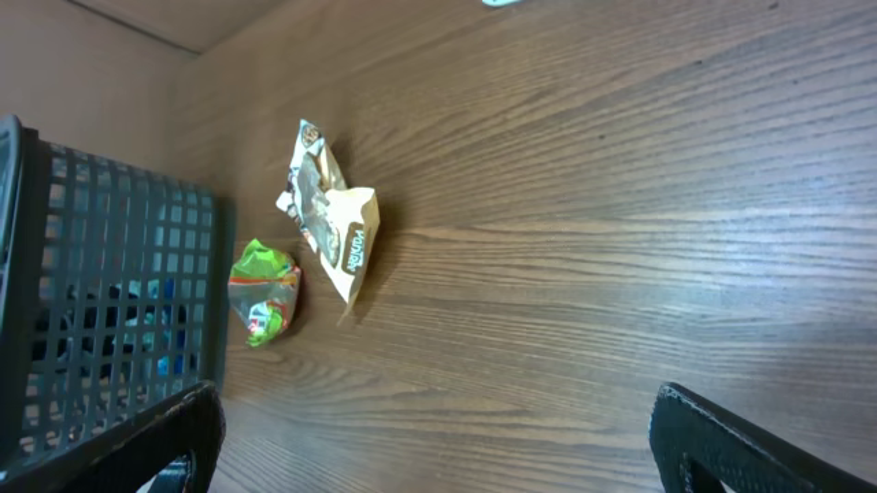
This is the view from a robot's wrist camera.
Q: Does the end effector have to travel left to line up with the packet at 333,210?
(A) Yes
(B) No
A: (A)
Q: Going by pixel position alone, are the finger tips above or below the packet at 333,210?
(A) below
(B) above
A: (A)
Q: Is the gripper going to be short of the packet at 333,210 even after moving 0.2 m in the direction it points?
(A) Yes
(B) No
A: (A)
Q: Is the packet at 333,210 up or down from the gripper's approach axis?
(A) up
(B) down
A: (B)
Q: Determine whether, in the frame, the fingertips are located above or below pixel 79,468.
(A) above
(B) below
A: (A)
